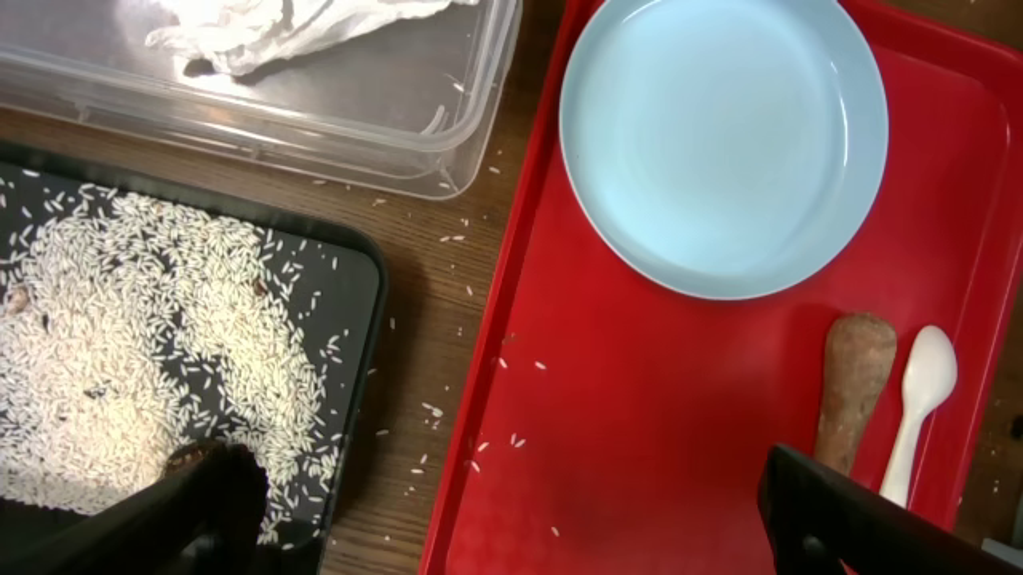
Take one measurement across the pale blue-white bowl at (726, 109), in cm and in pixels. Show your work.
Actual size ~ 18.1 cm
Edges: (563, 150), (886, 150)
Size in the image = 886 - 563 = 323 px
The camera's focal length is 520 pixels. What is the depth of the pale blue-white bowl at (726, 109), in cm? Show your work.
Distance = focal length * actual size / size in the image = 520 * 18.1 / 323 = 29.1 cm
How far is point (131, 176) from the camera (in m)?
0.26
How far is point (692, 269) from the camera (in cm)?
29.2
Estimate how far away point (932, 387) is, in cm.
30.4
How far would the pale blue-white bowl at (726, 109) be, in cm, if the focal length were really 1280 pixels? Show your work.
Distance = focal length * actual size / size in the image = 1280 * 18.1 / 323 = 71.7 cm
